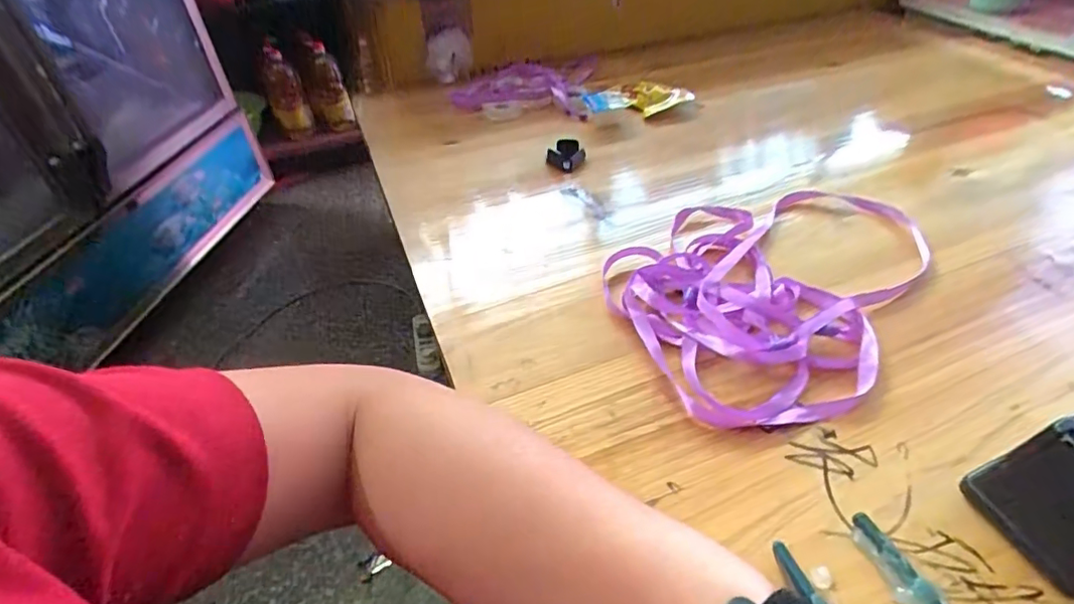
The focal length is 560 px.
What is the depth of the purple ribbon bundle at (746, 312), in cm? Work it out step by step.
Edge pixels: (600, 271), (926, 271)
Physical size ≈ 23.9 cm
Apparent size = 926 - 600 = 326 px
Depth = focal length * physical size / apparent size = 560 * 23.9 / 326 = 41.1 cm
